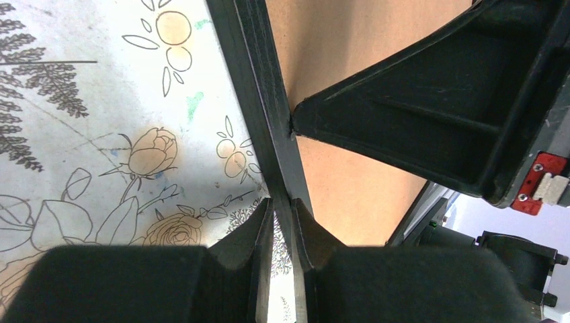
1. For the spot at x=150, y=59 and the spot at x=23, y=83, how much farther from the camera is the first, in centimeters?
2.1 centimetres
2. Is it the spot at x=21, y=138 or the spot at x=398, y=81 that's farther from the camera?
The spot at x=398, y=81
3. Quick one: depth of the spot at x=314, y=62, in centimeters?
14.7 centimetres
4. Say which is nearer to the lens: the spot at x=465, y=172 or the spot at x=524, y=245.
The spot at x=465, y=172
